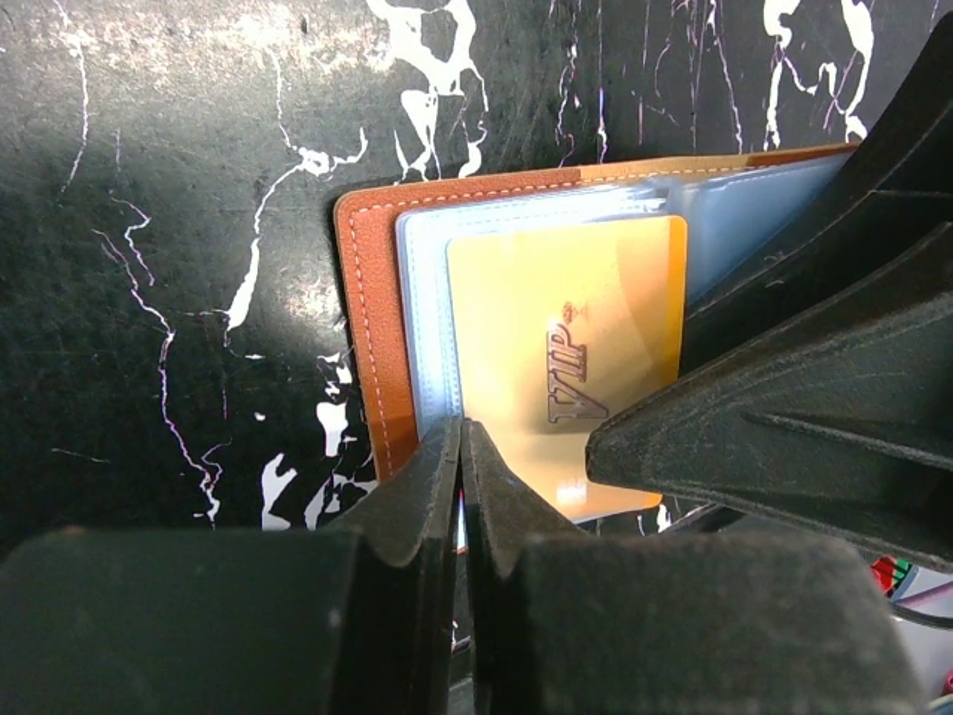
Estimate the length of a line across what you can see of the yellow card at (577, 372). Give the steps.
Real size ≈ 5.4 cm
Opposite edges: (462, 384), (678, 362)
Size in the image = √((678 - 462)² + (384 - 362)²) = 217 px
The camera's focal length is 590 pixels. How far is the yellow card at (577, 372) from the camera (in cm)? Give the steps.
Distance = focal length · real size / size in the image = 590 · 5.4 / 217 = 14.7 cm
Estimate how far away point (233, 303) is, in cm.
12.2
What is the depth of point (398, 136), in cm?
13.0
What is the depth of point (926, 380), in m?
0.112
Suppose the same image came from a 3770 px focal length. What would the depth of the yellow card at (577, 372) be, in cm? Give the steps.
Distance = focal length · real size / size in the image = 3770 · 5.4 / 217 = 93.8 cm
